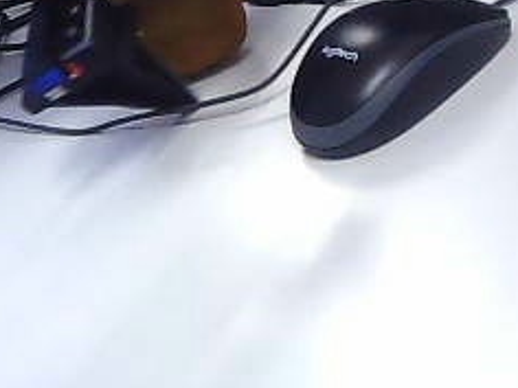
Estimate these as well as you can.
Query: What is the length of the mouse at (389, 62) at its widest or tallest, whichever is longer? No need to be exact. Reply in plain English.
Result: The length of the mouse at (389, 62) is about 96 mm.
Query: Can you estimate how wide the mouse at (389, 62) actually is? No need to be exact. Reply in plain English.
Result: To fit around the mouse at (389, 62), the fingers should spread 55 mm.
Query: Depth reading at the mouse at (389, 62)? No need to be exact. Reply in plain English.
Result: The estimated depth of the mouse at (389, 62) from the camera is 396 mm.
